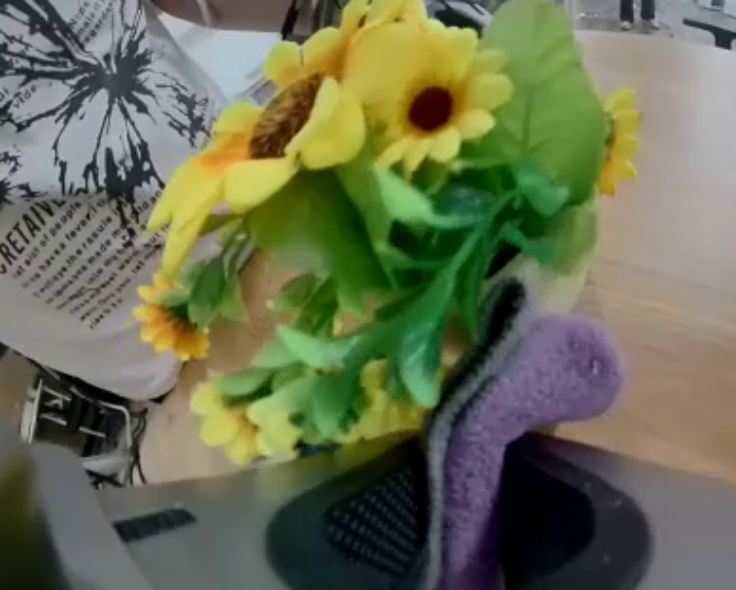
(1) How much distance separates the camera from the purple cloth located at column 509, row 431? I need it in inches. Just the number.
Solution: 2.9
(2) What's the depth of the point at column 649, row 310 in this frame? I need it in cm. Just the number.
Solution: 10.7
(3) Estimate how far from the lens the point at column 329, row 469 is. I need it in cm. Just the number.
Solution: 7.6
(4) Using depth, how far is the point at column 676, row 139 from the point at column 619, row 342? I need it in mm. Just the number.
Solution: 208
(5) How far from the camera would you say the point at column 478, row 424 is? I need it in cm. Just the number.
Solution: 7.3
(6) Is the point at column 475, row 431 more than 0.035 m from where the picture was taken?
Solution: Yes.
